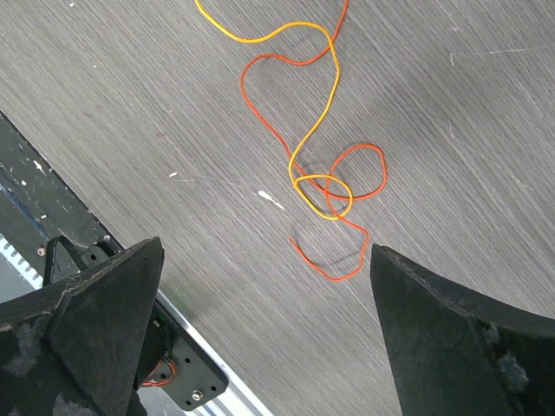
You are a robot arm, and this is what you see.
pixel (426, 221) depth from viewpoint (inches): 11.6
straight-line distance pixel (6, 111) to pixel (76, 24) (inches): 4.6
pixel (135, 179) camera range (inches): 13.4
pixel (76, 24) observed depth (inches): 12.1
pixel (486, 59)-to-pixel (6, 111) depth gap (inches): 3.8
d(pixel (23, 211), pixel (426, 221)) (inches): 15.1
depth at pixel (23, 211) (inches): 14.8
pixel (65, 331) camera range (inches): 3.2
